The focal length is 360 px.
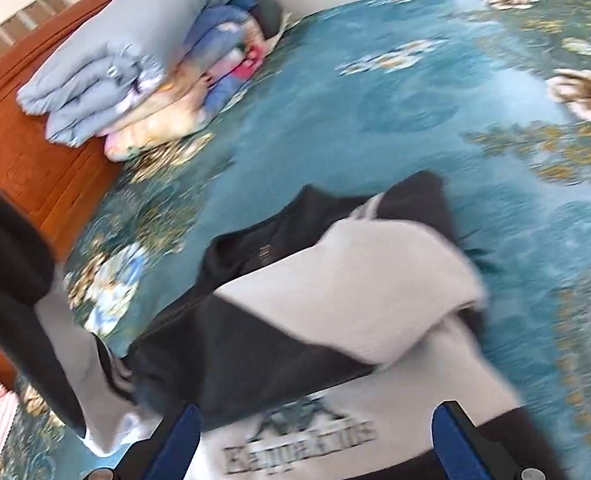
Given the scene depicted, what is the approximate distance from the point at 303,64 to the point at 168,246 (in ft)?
1.783

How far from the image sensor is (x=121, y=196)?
31.92 inches

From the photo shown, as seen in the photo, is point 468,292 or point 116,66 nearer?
point 468,292

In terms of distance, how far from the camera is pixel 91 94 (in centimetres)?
66.5

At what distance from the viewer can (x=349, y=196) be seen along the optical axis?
370mm

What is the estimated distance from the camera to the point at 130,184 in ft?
2.712

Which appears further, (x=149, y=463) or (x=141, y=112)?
(x=141, y=112)

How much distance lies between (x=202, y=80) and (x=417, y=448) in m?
0.852

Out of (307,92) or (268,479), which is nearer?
(268,479)

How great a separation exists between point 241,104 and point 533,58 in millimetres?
615

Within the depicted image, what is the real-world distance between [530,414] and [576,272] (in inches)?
4.81

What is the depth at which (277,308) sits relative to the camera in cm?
28.6

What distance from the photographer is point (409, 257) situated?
24.4 centimetres

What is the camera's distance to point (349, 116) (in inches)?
20.47

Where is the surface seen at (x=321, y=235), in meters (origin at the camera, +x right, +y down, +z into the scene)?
(0.026, -0.005, 0.352)

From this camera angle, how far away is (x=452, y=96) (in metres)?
0.438

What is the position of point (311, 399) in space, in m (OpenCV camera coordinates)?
(0.012, 0.125, 0.258)

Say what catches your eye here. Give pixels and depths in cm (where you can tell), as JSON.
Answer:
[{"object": "sleeve", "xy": [10, 296]}, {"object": "teal floral bedspread", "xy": [574, 158], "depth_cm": 28.2}]
